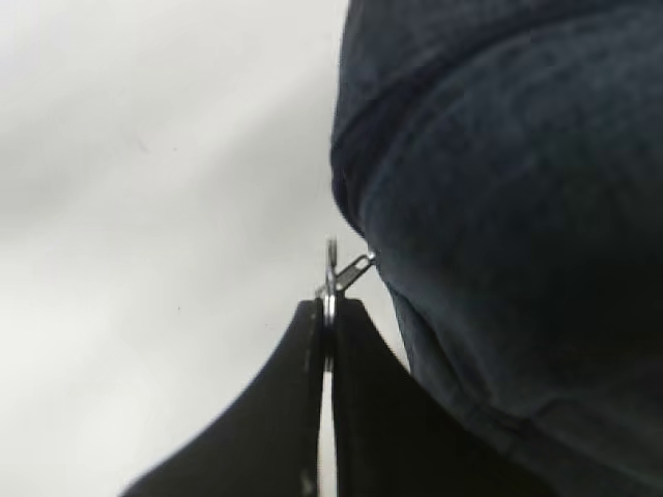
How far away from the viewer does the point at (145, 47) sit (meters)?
Approximately 0.370 m.
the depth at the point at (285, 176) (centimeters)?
The depth is 28.2 cm.
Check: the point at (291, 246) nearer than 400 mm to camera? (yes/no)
yes
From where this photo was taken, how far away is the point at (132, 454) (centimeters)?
Roughly 21.7 cm from the viewpoint.
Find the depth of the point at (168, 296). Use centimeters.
Its depth is about 25.5 cm.
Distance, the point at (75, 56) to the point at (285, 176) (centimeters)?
About 21.7 cm.
